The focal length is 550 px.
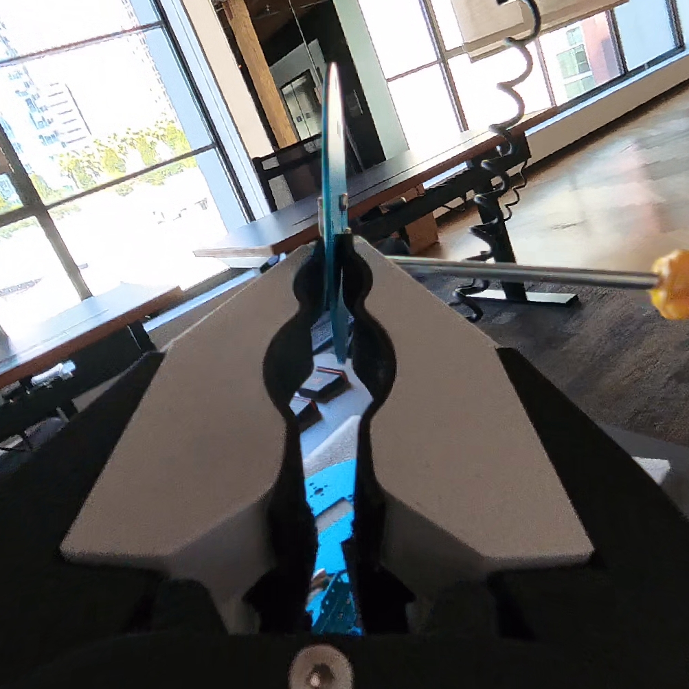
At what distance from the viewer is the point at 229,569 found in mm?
72

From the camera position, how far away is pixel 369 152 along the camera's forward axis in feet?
11.442

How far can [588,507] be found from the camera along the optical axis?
72mm

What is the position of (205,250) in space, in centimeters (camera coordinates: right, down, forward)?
(-48.7, -34.0, 188.0)

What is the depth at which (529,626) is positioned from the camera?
0.061 meters

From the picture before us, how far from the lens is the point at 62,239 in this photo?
125.72 inches

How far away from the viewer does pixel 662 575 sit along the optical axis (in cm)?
6.5

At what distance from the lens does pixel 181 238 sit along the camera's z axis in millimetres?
3613

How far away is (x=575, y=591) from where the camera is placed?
0.064 metres

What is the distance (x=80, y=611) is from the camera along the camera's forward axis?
2.43 inches

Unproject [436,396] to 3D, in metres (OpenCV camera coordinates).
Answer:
(0.014, 0.007, 0.087)

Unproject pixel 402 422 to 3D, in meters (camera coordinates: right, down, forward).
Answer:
(0.008, 0.011, 0.083)
